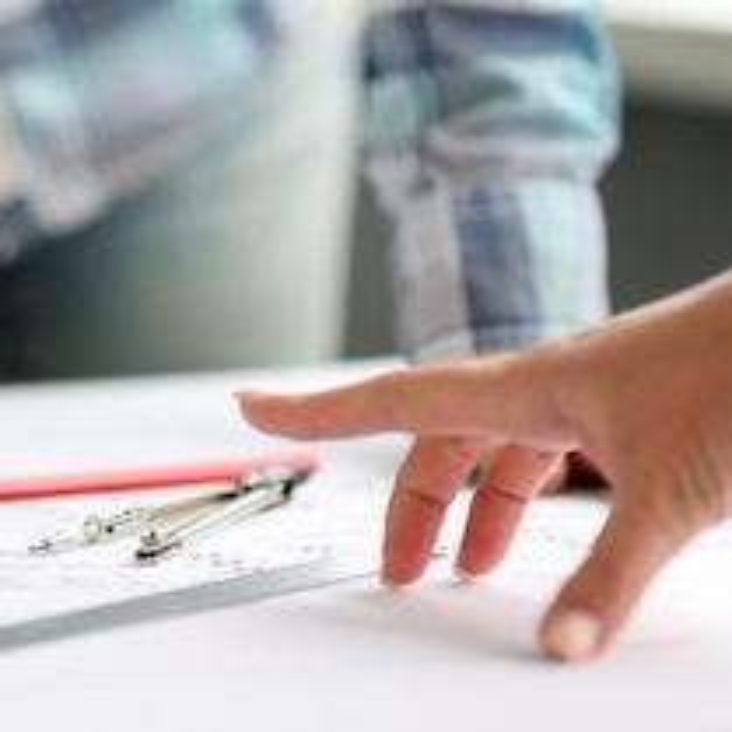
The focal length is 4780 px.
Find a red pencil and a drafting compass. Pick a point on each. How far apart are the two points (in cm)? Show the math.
Red pencil: pixel (82, 481), depth ≈ 169.4 cm
Drafting compass: pixel (183, 516), depth ≈ 162.6 cm
Difference in the image plane ≈ 3.5 cm
Depth difference = 169.4 − 162.6 = 6.8 cm
Total distance = √(difference in the image plane² + depth difference²) = √(3.5² + 6.8²) = 7.6 cm
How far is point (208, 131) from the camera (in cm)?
210.7
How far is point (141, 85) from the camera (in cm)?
207.7
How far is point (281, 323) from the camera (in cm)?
217.8
